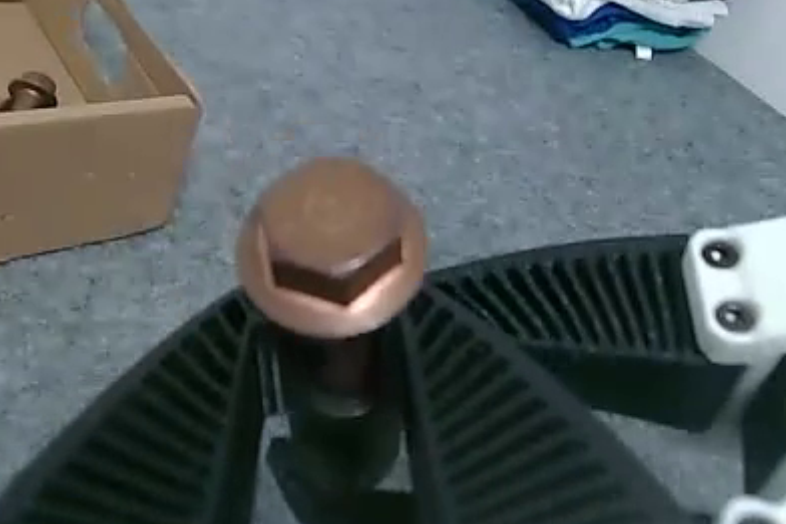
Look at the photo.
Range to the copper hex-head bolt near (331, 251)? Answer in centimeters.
approx. 9.2cm
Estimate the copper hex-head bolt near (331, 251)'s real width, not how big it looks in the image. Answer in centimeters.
approx. 1.9cm
